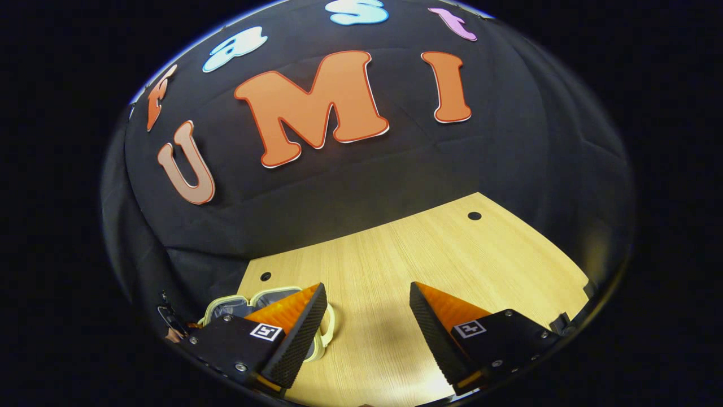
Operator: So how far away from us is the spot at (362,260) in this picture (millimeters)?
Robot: Estimated at 567 millimeters.
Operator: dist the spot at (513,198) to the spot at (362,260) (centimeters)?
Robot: Somewhere around 93.4 centimeters.
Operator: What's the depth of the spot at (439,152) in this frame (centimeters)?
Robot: It's roughly 53.4 centimeters from the lens.
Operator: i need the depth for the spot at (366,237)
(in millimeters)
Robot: 663 millimeters.
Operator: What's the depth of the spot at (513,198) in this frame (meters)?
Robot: Estimated at 0.777 meters.
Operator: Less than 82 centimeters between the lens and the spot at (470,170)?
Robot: Yes
